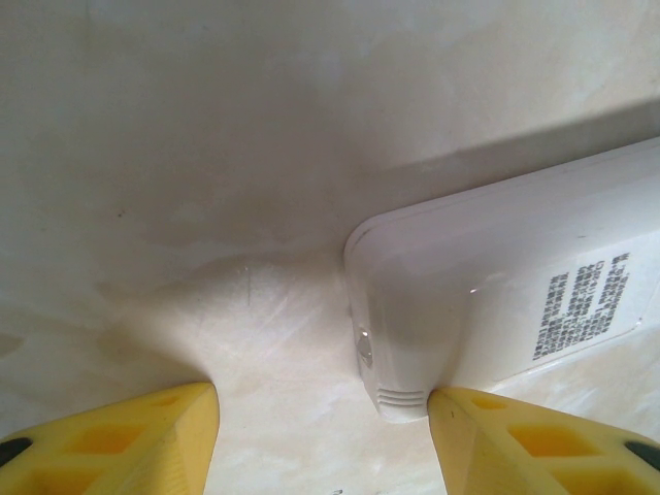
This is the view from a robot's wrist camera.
Depth difference? the spot at pixel x=432, y=410 vs. the spot at pixel x=364, y=36.
A) 31 mm
B) 61 mm
C) 8 mm
D) 16 mm
A)
Depth difference? the spot at pixel x=589, y=339 vs. the spot at pixel x=567, y=243.
21 mm.
Estimate the distance between the camera and the spot at pixel x=501, y=220.
A) 42 mm
B) 74 mm
B)
